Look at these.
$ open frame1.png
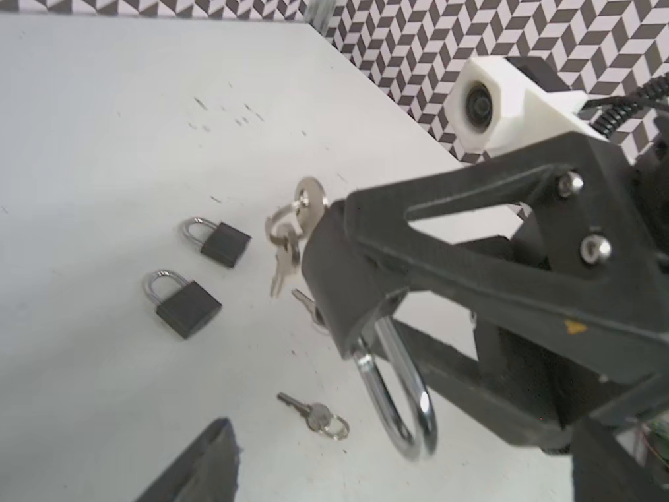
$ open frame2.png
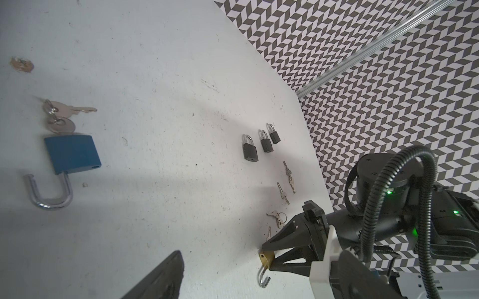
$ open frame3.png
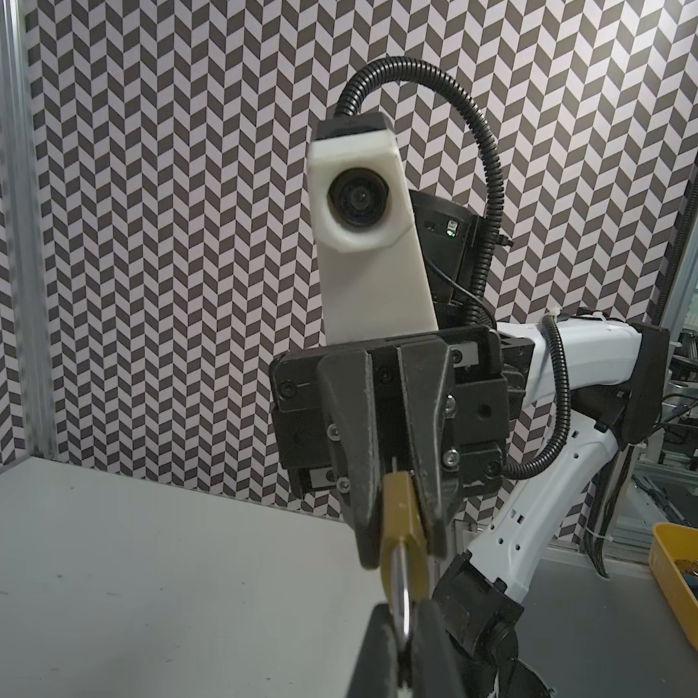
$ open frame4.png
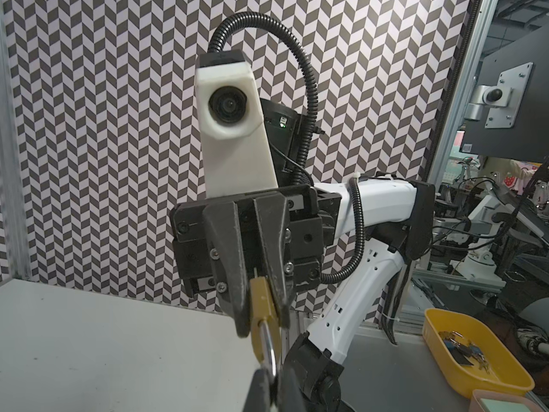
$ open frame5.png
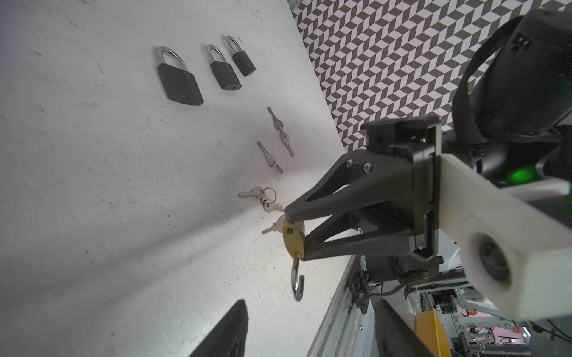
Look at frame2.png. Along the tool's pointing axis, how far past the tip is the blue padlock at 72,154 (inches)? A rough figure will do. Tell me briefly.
2 in in the pointing direction.
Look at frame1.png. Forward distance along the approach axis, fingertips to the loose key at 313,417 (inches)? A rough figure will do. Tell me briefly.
6 in ahead.
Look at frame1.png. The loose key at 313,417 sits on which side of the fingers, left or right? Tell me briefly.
Going by the photo, left.
